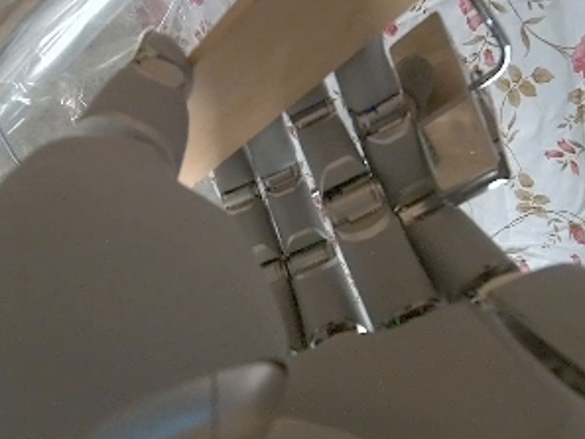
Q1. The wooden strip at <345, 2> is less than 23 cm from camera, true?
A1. yes

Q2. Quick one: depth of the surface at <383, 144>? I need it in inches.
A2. 5

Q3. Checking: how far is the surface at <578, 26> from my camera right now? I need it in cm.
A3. 50

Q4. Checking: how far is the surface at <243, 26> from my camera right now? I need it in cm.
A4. 11

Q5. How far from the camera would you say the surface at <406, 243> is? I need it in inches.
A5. 4

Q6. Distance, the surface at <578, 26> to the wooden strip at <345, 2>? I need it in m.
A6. 0.52

